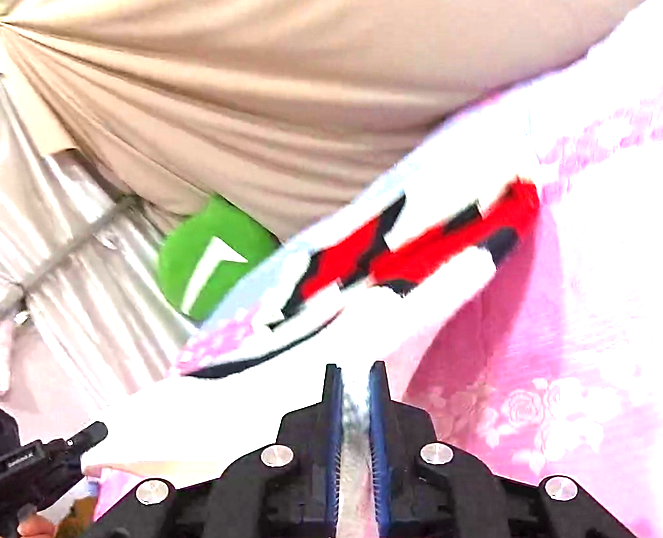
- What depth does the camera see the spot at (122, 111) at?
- ~33.1in
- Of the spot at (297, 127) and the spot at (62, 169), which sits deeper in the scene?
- The spot at (62, 169)
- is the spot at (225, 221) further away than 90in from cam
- No
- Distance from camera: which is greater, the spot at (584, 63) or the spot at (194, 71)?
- The spot at (194, 71)
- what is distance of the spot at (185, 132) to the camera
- ~33.9in
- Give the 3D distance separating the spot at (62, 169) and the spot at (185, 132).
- ~18.0in
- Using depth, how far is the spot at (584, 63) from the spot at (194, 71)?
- ~27.0in
